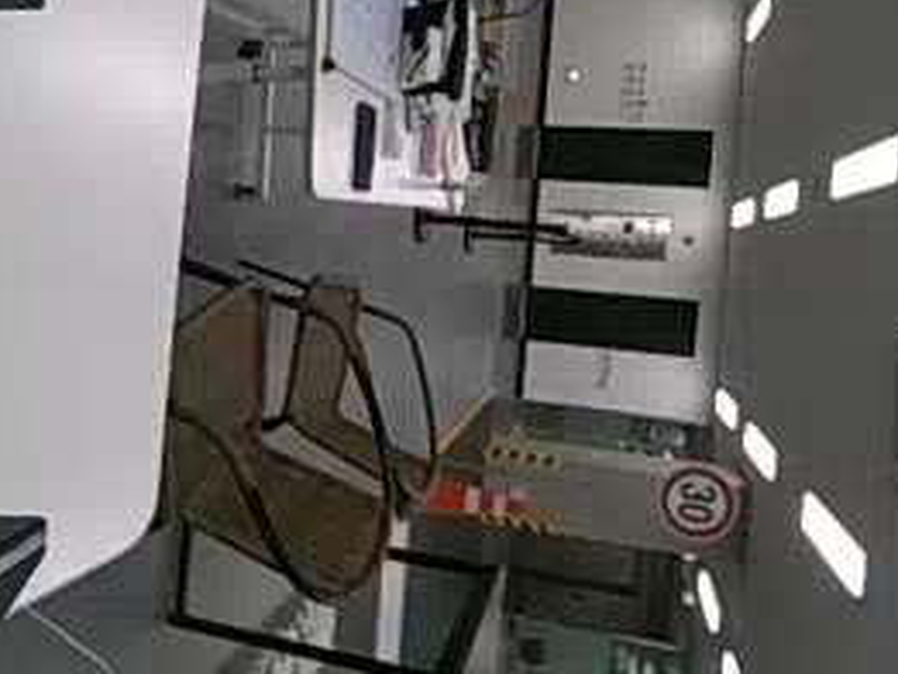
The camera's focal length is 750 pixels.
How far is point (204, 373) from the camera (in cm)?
143.8
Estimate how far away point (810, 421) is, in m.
5.395
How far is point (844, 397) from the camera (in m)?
4.735
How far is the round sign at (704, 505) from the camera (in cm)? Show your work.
Actual size ~ 42.7 cm
Edge pixels: (662, 505), (738, 505)
Size in pixels = 738 - 662 = 76 px
Depth = focal length * actual size / size in pixels = 750 * 42.7 / 76 = 421.4 cm
